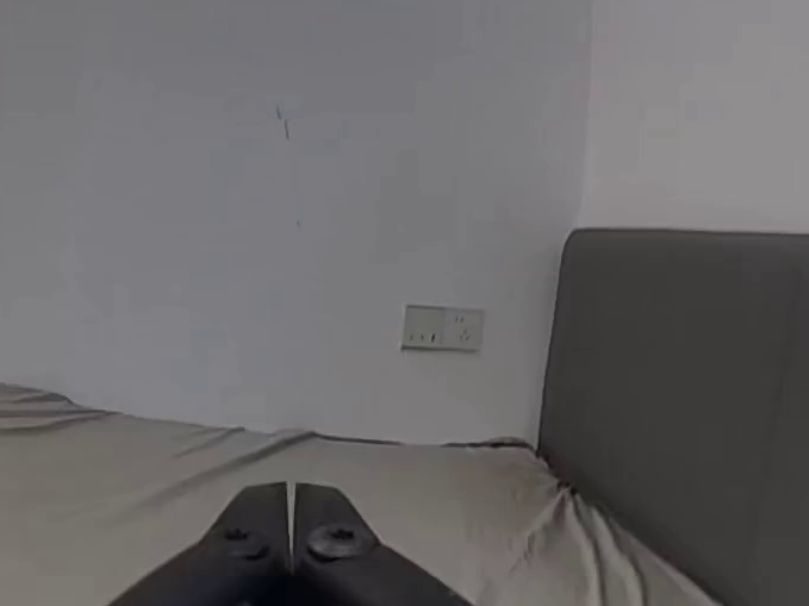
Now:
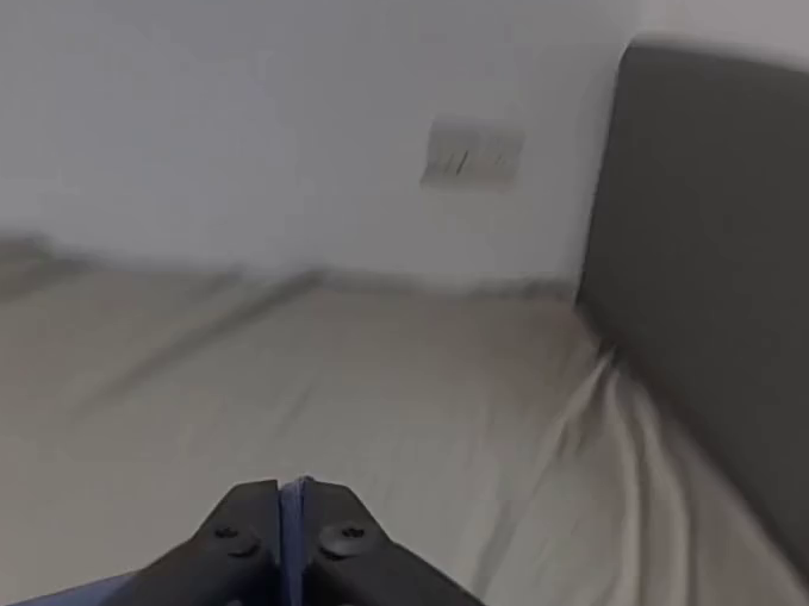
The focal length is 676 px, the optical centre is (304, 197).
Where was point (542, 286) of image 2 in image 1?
[507, 441]
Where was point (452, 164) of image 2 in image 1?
[424, 340]
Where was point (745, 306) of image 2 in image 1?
[670, 420]
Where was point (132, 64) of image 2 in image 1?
[156, 244]
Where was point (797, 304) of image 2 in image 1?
[709, 407]
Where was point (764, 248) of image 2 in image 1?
[681, 371]
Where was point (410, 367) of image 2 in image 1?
[396, 498]
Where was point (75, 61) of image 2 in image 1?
[106, 238]
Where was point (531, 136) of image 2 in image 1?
[491, 311]
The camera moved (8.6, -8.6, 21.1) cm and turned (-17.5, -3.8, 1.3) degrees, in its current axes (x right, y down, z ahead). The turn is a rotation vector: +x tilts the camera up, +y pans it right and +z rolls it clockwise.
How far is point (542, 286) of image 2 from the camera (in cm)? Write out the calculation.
Match in image 1: (507, 441)
Lens distortion: too large to triangulate
Estimated depth ≈ 127.5 cm
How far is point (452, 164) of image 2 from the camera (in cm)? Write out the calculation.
Match in image 1: (424, 340)
Lens distortion: small
Corrected for the turn = (424, 340) rotated by (17.5, 3.8, -1.3) degrees = (470, 128)
Parallax in y = 128 - 164 = -36 px
Pixels from centre = 128 - 197 = -69 px
Depth = (focal length × move down - pixels from centre × move ahead) / parallax = (676 × (-8.6) - (-69) × 21.1) / (-36) = (-5813.6 - (-1455.9)) / (-36) = -4357.7 / (-36) = 121.0 cm
